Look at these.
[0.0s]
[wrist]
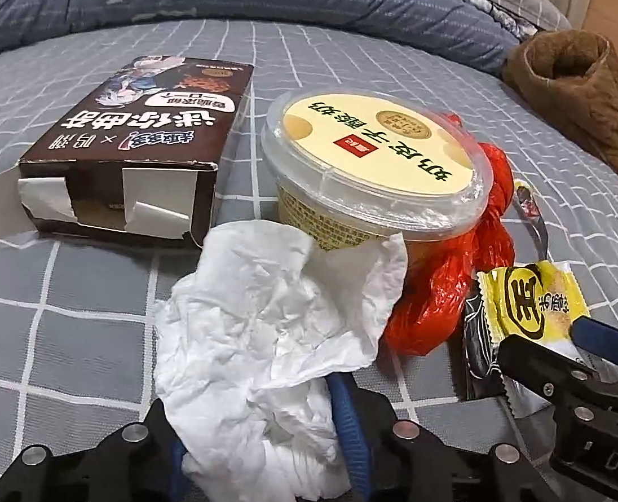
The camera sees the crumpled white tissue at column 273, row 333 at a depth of 0.09m.
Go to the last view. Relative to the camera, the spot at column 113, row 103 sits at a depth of 0.14m.
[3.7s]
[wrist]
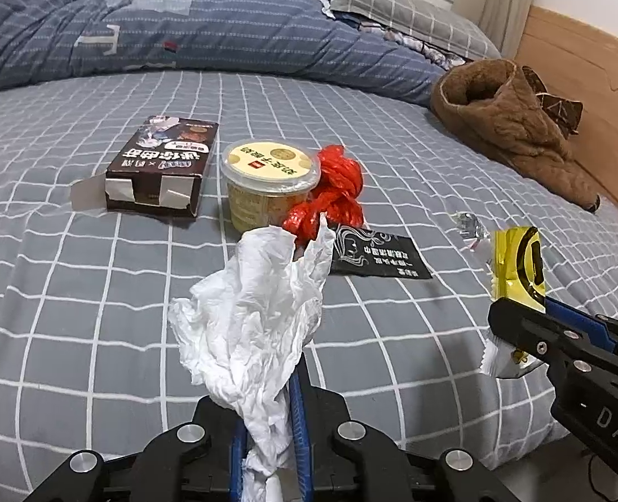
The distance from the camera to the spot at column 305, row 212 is 0.28m.
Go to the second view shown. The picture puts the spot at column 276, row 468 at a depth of 0.07m.
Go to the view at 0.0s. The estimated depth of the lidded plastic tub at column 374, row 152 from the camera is 0.11m.
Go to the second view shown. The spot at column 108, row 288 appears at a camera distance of 0.22m.
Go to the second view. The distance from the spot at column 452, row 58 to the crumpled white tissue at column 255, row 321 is 1.21m.
